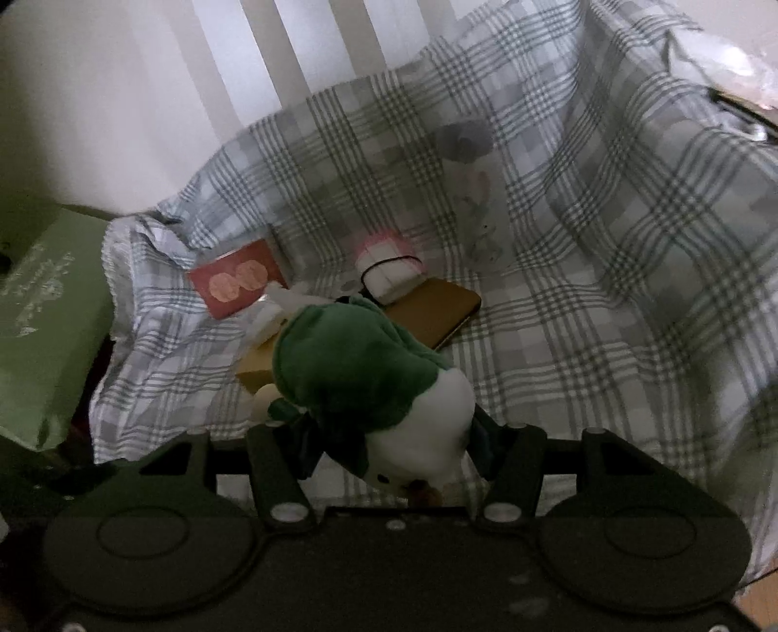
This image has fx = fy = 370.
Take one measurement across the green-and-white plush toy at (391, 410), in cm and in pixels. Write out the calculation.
Real size ~ 7.1 cm
Opposite edges: (284, 327), (459, 462)
Size in the image = sqrt((459 - 284)**2 + (462 - 327)**2) = 221 px
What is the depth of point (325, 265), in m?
0.56
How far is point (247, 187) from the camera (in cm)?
50.9
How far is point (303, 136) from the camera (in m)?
0.47
